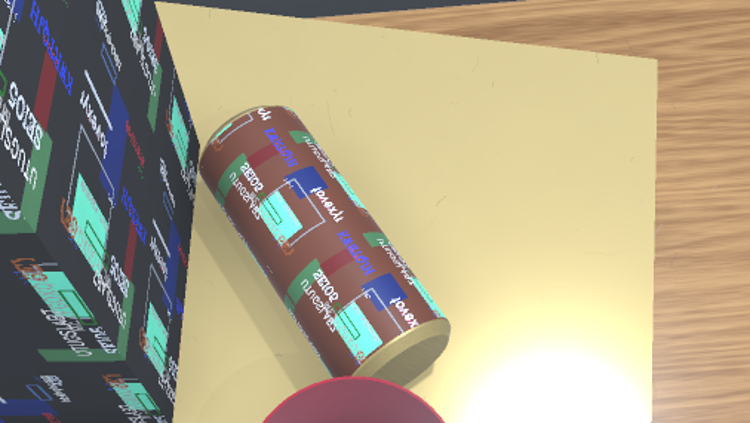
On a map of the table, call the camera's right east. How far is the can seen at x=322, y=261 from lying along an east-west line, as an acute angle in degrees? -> 57°
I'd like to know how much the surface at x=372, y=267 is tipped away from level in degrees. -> 18°
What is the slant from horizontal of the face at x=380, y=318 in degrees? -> 3°
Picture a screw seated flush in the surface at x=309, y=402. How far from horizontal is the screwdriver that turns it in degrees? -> 0°
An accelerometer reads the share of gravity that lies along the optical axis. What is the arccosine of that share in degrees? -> 29°
